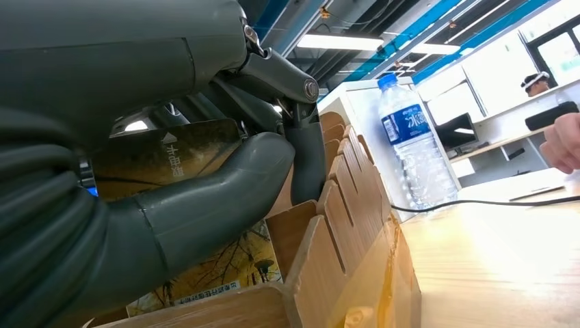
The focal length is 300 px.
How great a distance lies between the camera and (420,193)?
0.435 m

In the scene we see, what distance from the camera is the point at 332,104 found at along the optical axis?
50.6 cm

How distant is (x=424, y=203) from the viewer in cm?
43.2

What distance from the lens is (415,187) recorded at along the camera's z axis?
0.438 meters

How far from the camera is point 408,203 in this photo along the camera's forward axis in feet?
1.441

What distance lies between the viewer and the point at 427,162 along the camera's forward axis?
432 millimetres

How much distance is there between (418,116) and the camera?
43.7 cm

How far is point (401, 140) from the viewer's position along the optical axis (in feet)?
1.445
